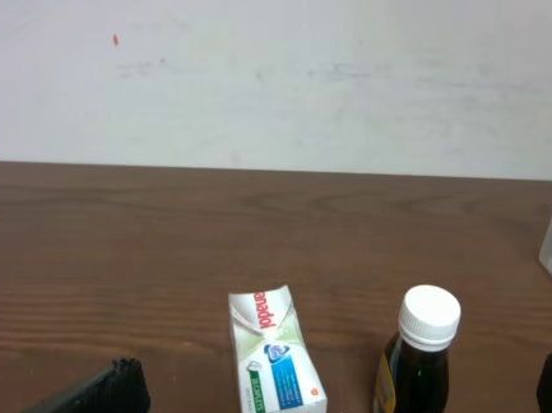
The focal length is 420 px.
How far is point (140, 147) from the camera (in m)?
0.581
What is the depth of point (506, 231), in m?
0.511
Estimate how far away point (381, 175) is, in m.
0.632
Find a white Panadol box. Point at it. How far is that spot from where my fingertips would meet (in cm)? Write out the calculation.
Where the fingertips would meet: pixel (329, 376), depth: about 9.5 cm
White Panadol box: pixel (283, 399), depth: about 24.8 cm
Ahead = object depth - fingertip depth = 24.8 - 9.5 = 15.3 cm
Right of the fingertips: about -2.9 cm
Down from the fingertips: about 6.8 cm
Straight-line distance = sqrt(ahead^2 + right^2 + down^2) = sqrt(15.3^2 + (-2.9)^2 + 6.8^2) = 17.0 cm
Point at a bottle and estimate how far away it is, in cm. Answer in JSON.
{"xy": [411, 393], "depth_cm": 22.0}
